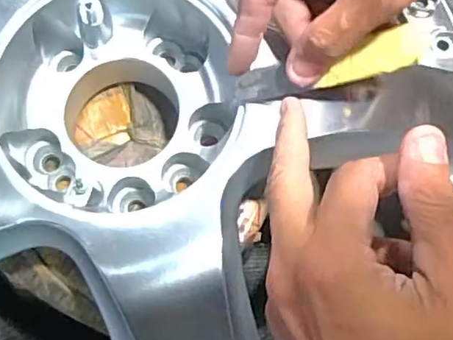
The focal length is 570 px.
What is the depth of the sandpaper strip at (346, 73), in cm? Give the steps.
Edges: (235, 99), (431, 37)
Physical size ≈ 10.7 cm
Size in pixels = √((431 − 235)² + (99 − 37)²) = 206 px
Distance = focal length × physical size / size in pixels = 570 × 10.7 / 206 = 29.6 cm
